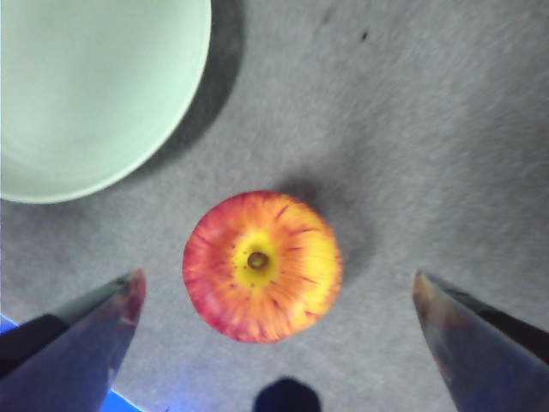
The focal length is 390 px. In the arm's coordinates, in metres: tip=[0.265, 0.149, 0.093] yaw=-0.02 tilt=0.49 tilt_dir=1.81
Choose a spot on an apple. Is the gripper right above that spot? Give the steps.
Apple: at (262, 267)
Where the gripper would land: (288, 274)
Error right in the picture: about -0.012 m
Error up in the picture: about 0.002 m
Picture right, in the arm's axes = (cos(yaw), sin(yaw)) = (cos(-0.02), sin(-0.02)) = (1.000, -0.020)
Picture up, in the arm's axes = (-sin(yaw), cos(yaw)) = (0.020, 1.000)
Move = error right * picture right + error up * picture up = -0.012 * (1.000, -0.020) + 0.002 * (0.020, 1.000) = (-0.012, 0.002) m
Goal = tip + move = (0.265, 0.149) + (-0.012, 0.002) = (0.253, 0.151) m
Length of the move = sqrt((-0.012)^2 + 0.002^2) = 0.012 m
Lined up (within 0.02 m)? 0.012 < 0.02, so yes
